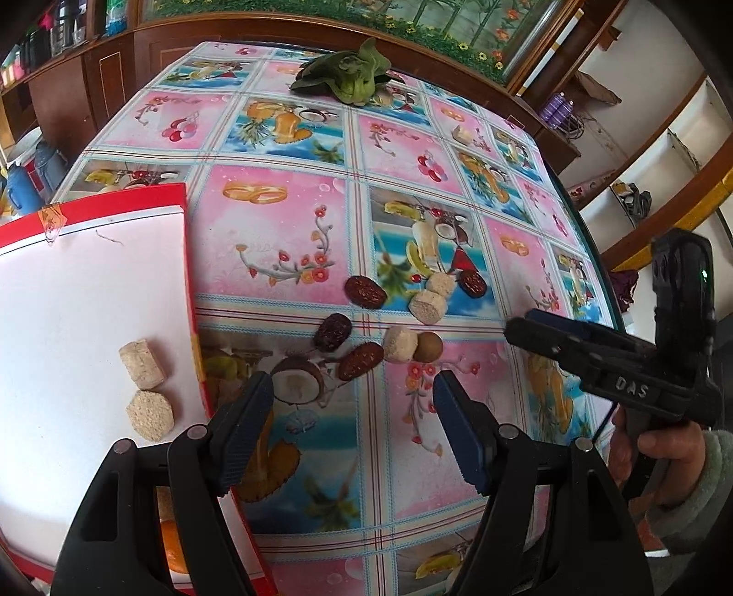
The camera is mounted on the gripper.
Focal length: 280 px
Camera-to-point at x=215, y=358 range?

approx. 15.2cm

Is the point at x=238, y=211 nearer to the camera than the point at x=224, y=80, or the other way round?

the point at x=238, y=211

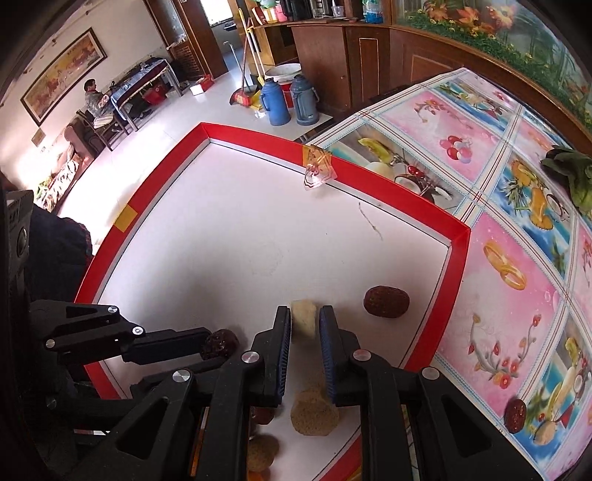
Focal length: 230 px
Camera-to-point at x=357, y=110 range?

approx. 22.1cm

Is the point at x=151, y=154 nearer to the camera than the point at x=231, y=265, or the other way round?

the point at x=231, y=265

